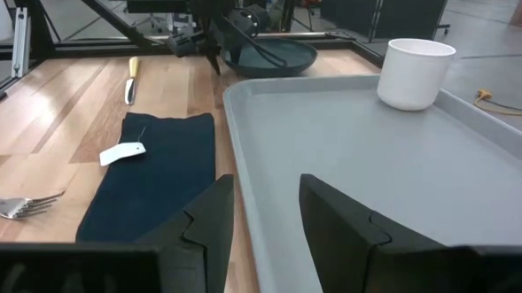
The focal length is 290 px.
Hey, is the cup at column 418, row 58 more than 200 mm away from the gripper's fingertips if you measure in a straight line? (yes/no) yes
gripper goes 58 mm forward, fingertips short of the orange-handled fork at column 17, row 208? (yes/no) yes
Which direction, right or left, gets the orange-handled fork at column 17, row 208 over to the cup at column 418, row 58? right
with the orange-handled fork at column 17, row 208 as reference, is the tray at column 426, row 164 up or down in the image up
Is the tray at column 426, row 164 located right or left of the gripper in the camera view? right
